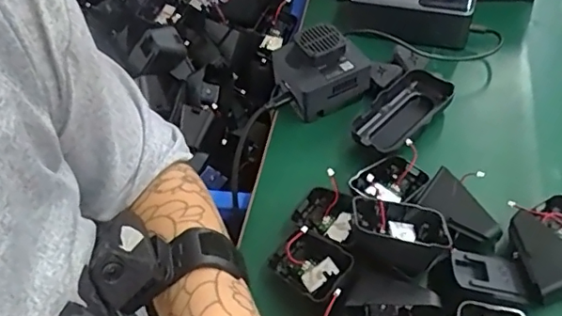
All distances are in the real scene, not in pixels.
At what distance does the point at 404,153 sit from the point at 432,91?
0.093 m

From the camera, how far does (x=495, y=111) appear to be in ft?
1.770

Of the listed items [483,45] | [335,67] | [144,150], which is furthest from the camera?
[483,45]

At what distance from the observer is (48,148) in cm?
25.6

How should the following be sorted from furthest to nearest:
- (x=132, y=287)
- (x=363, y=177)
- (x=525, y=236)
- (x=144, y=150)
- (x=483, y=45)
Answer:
(x=483, y=45)
(x=363, y=177)
(x=525, y=236)
(x=144, y=150)
(x=132, y=287)

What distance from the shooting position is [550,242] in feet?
1.287

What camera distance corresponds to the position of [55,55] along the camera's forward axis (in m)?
0.267

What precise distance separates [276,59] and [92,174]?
264 mm

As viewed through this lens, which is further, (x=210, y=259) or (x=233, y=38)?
(x=233, y=38)

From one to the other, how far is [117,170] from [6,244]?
0.125 metres

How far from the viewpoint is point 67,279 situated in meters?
0.244

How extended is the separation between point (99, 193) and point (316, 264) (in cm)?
18.1

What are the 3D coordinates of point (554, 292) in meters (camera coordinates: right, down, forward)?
(0.194, 0.096, 0.382)

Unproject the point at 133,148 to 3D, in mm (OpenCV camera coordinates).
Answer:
(-94, -6, 344)

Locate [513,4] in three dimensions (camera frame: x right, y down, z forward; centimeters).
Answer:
(26.7, -17.6, 61.8)

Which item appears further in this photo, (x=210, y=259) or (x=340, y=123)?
(x=340, y=123)

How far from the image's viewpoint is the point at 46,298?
0.231 meters

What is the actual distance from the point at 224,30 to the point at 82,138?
331 millimetres

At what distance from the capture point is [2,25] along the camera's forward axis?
0.746 ft

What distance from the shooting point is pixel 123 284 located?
10.97 inches

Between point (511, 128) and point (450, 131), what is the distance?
2.30 inches

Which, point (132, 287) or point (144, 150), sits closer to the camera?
point (132, 287)

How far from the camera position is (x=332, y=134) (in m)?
0.537
